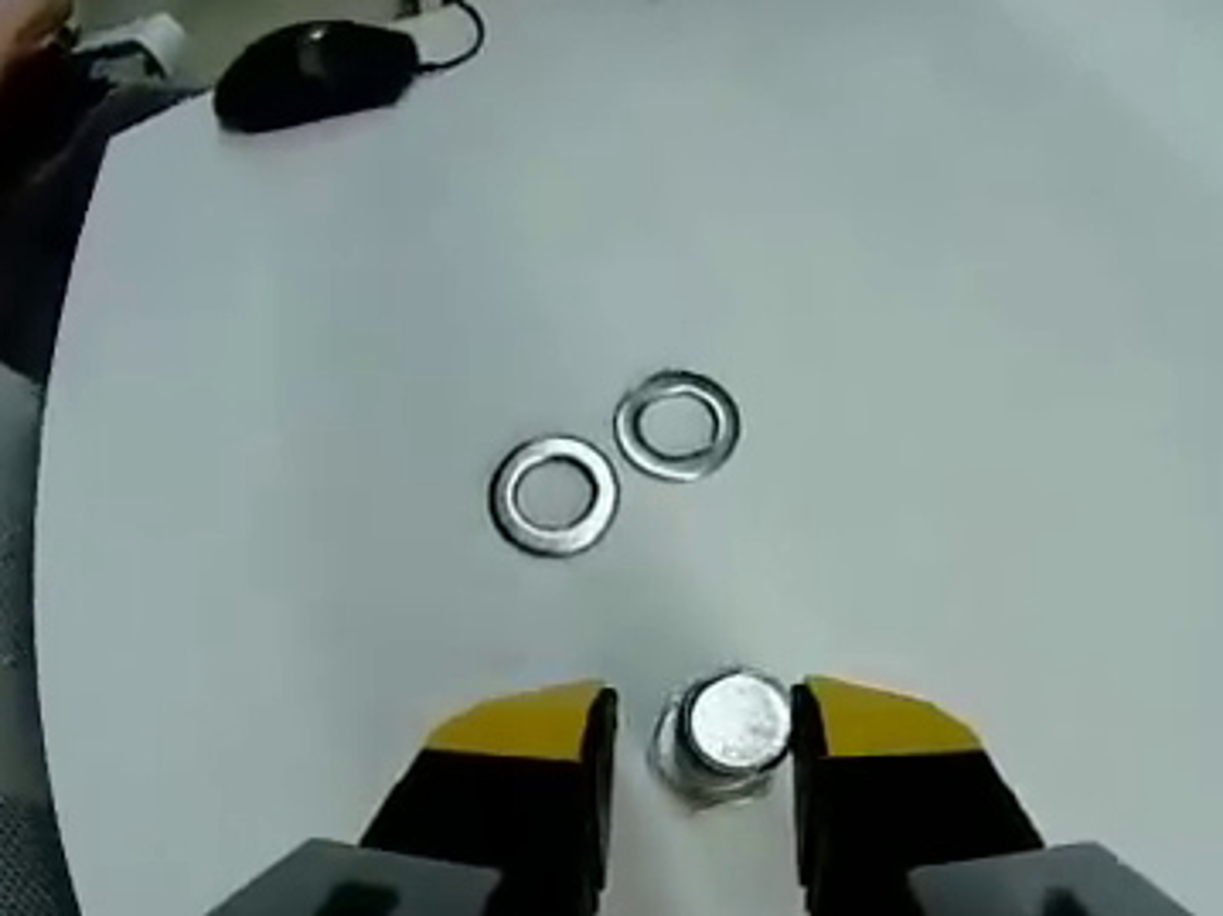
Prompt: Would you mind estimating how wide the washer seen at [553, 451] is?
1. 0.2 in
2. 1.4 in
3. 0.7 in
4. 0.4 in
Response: 2.

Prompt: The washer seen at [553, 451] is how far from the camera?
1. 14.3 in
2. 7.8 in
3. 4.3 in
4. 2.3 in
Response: 2.

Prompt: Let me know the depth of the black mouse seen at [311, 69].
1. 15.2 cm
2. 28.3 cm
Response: 2.

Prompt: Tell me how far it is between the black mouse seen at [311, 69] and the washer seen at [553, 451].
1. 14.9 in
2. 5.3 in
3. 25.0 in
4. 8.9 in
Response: 4.

